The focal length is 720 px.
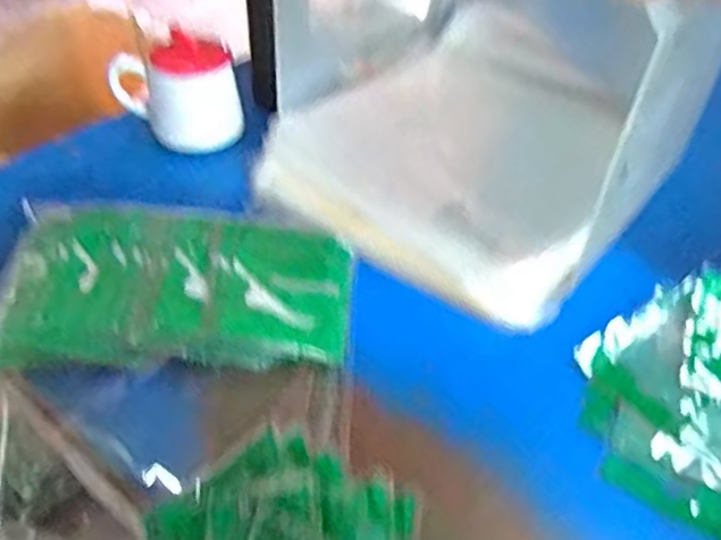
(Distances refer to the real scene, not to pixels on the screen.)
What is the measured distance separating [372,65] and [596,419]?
1.732 ft

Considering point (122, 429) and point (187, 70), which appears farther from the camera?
point (187, 70)

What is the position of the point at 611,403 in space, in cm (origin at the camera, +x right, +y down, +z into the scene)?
(20.2, 10.7, 56.9)

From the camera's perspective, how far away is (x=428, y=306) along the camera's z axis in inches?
25.11

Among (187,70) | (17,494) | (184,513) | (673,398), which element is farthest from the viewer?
(17,494)

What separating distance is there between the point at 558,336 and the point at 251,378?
0.858 feet

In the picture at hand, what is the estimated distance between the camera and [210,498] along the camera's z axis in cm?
40.0

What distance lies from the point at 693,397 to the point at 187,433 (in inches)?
15.80

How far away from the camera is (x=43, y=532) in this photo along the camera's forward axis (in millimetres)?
1232

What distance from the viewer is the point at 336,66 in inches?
33.22

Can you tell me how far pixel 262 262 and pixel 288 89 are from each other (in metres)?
0.23

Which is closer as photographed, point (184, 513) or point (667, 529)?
point (184, 513)

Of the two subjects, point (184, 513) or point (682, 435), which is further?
point (682, 435)

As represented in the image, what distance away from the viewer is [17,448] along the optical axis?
1.26 m

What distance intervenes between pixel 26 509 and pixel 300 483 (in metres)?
1.05

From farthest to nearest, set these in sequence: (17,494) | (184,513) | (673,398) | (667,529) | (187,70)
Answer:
(17,494)
(187,70)
(673,398)
(667,529)
(184,513)

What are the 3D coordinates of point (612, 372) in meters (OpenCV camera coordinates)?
(0.209, 0.085, 0.585)

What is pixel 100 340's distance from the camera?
1.844ft

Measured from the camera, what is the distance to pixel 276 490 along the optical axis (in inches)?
14.72

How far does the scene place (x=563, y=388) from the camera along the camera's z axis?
585 millimetres

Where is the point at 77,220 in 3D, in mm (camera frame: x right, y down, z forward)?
(-246, -43, 647)

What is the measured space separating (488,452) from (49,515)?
3.181 feet

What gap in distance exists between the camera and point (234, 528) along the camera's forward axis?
1.250 ft
